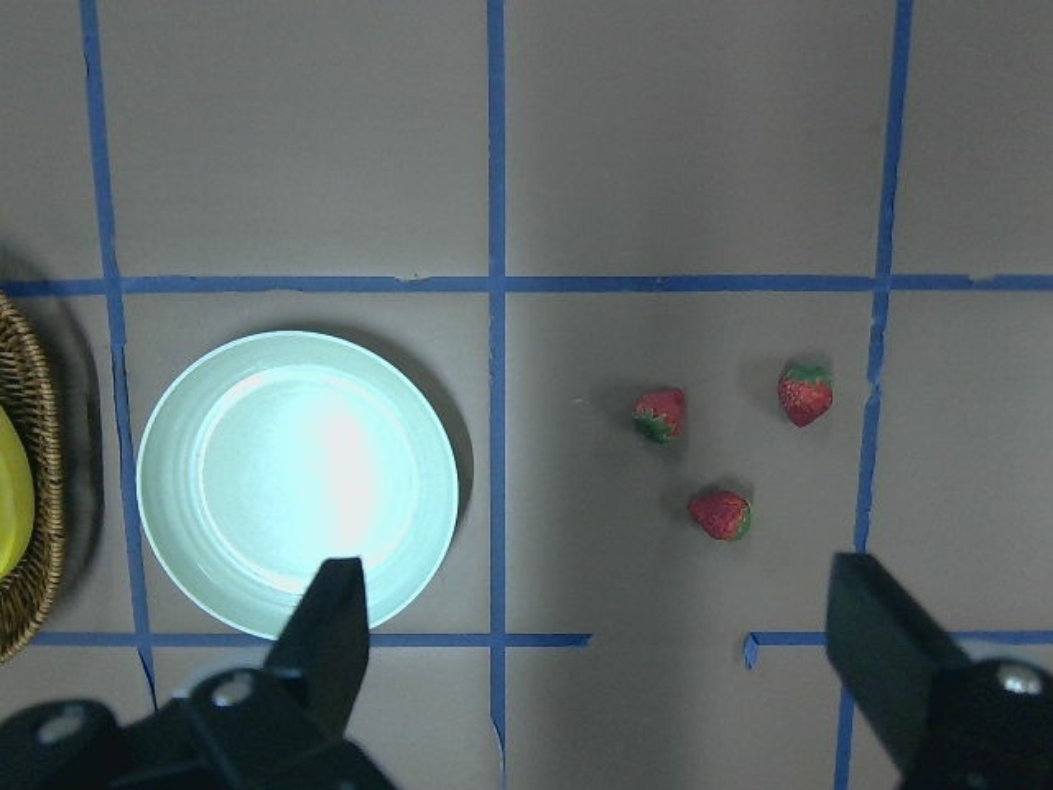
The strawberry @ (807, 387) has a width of 30mm.
